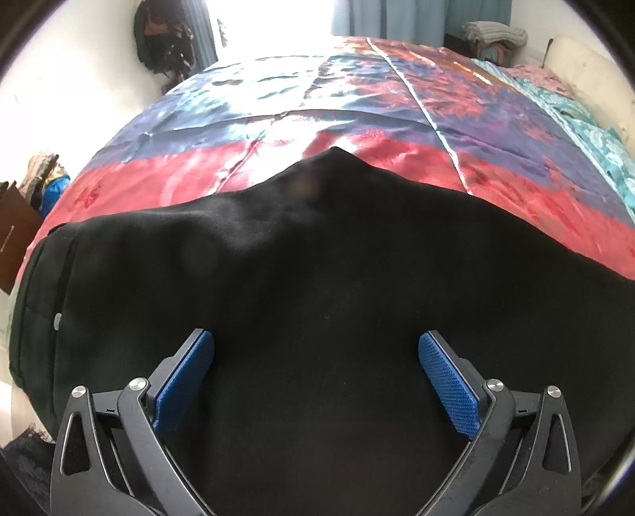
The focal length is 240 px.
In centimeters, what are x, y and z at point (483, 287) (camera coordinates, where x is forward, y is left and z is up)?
(11.0, -9.3, -1.3)

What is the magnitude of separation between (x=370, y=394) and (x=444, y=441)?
44 millimetres

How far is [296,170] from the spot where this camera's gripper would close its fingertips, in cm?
9.7

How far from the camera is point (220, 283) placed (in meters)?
0.11

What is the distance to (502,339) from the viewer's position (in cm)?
9.6

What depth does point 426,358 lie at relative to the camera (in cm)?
9.4

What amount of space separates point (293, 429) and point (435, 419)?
0.06m

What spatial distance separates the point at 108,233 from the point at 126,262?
2.8cm

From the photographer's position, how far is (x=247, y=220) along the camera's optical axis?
0.13 metres

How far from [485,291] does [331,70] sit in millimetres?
545

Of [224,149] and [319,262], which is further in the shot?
[224,149]

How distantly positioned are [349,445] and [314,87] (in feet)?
1.50

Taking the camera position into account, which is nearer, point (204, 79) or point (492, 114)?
point (492, 114)

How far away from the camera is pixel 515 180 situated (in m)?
0.20

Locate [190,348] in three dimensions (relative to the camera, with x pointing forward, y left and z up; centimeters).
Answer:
(8.7, 5.1, -3.5)

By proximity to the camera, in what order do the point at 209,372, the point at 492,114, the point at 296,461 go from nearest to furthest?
1. the point at 296,461
2. the point at 209,372
3. the point at 492,114

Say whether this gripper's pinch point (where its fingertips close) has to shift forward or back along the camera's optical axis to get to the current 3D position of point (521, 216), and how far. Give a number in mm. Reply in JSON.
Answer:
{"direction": "forward", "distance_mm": 30}

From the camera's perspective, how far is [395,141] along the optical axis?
22.8 centimetres

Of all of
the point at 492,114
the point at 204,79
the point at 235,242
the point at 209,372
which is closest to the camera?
the point at 209,372

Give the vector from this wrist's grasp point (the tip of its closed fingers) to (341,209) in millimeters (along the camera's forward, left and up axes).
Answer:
(7, -16, 66)

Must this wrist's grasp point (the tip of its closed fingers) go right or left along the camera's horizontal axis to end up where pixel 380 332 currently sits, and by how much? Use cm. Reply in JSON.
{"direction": "right", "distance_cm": 3.0}

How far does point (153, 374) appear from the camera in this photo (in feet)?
0.22

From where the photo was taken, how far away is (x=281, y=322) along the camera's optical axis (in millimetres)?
108

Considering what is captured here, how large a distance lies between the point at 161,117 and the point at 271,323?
49.1cm

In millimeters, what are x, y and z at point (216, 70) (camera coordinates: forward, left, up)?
(566, 319, 631)

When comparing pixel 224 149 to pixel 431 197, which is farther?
pixel 224 149

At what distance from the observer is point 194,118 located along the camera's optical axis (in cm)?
31.2
